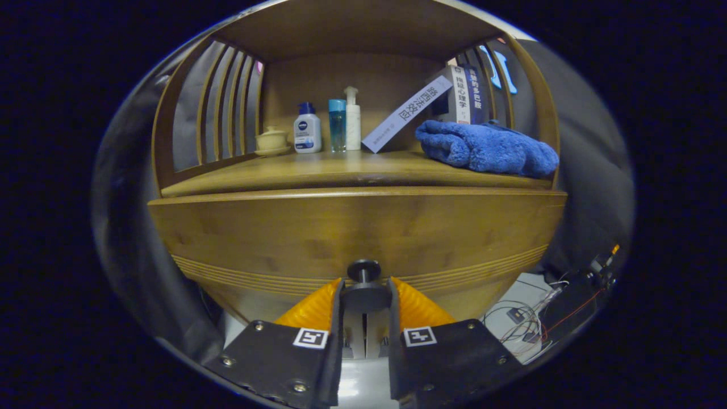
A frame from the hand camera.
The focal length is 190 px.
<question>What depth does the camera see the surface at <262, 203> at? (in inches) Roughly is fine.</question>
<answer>5 in</answer>
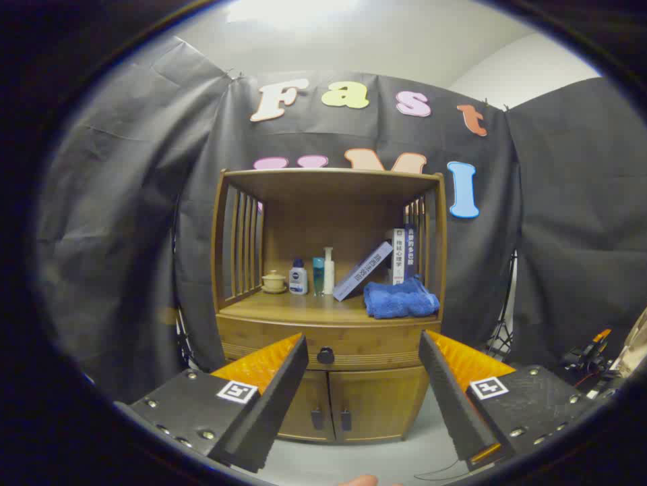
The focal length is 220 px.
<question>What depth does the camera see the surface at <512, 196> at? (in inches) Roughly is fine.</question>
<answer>33 in</answer>
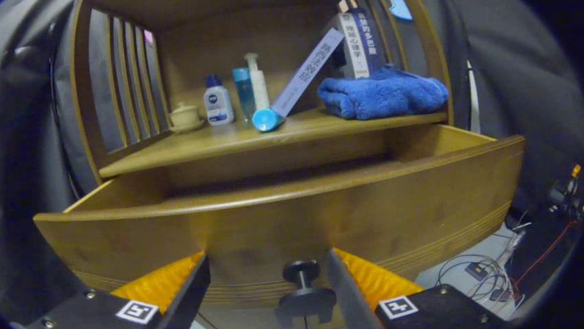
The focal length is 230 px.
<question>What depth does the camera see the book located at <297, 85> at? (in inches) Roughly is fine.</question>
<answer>17 in</answer>
